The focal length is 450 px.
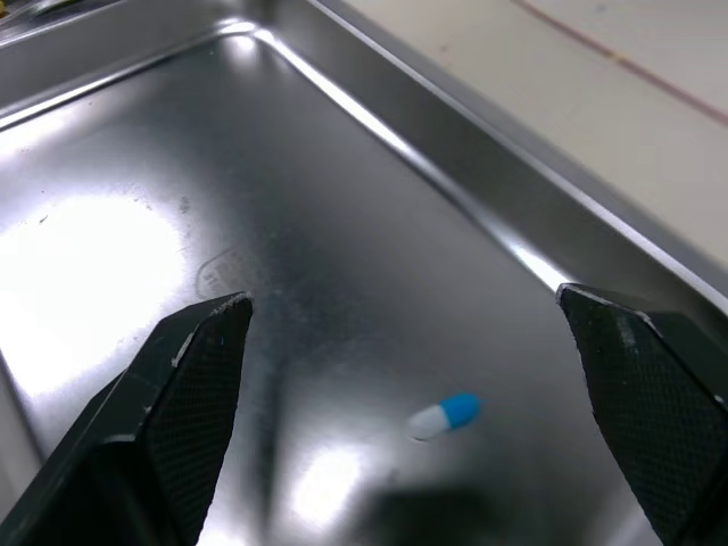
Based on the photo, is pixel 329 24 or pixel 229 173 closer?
pixel 229 173

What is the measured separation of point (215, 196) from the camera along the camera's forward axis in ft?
0.543

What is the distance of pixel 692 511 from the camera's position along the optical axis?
6.0cm

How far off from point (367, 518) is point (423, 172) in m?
0.121

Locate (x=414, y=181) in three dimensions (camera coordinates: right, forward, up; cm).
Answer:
(1.9, 17.1, 3.6)

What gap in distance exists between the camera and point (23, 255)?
0.151 meters

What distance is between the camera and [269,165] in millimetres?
175

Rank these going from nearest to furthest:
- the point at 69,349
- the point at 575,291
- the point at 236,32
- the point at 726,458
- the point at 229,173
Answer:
1. the point at 726,458
2. the point at 575,291
3. the point at 69,349
4. the point at 229,173
5. the point at 236,32

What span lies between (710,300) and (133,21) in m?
0.258

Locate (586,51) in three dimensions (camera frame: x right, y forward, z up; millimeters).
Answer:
(110, 217, 110)

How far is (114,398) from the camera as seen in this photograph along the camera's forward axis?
59mm

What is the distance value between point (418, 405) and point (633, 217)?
0.087m

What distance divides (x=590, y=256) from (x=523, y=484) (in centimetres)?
7.2

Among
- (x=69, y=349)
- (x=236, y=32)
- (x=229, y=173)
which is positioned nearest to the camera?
(x=69, y=349)

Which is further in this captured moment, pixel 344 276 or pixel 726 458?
pixel 344 276

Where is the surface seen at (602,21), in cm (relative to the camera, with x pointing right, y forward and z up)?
(12.6, 23.1, 13.4)

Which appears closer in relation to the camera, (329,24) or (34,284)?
(34,284)

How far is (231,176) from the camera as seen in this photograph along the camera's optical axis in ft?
0.560

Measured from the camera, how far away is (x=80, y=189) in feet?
0.550

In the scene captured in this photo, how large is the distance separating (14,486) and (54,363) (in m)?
0.034

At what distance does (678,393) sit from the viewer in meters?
0.062

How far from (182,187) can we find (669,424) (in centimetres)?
16.4

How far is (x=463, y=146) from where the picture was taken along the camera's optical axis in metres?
0.162
